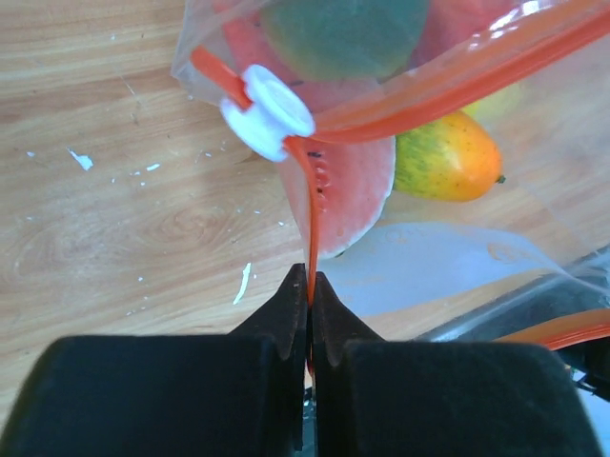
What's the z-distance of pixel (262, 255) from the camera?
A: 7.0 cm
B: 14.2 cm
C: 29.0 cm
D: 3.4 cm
C
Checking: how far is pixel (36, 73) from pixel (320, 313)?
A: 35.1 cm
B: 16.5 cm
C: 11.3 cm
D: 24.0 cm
D
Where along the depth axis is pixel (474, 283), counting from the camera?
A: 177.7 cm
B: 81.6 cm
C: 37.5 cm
C
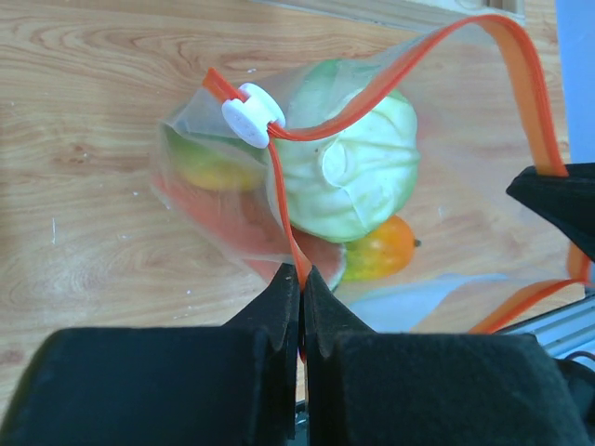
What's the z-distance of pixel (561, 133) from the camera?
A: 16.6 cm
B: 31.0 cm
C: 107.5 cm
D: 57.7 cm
D
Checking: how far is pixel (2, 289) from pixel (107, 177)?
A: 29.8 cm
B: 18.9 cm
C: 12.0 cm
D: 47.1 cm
C
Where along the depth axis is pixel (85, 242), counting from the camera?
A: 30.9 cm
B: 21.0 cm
A
